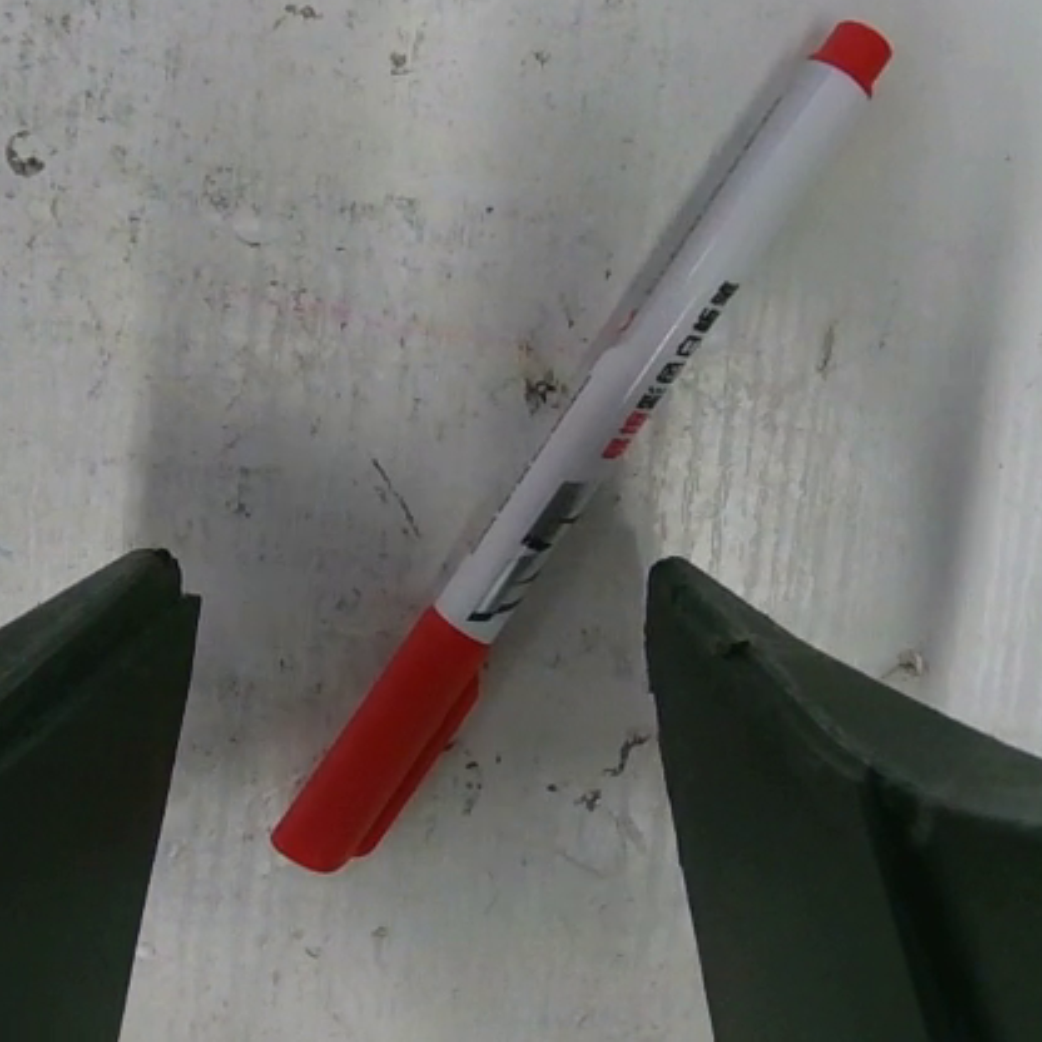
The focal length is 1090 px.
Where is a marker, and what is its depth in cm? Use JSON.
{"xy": [412, 710], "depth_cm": 15.7}
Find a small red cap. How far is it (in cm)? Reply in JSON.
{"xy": [855, 51], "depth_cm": 14.6}
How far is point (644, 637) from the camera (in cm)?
14.9
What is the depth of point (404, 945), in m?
0.168
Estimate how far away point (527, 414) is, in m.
0.160
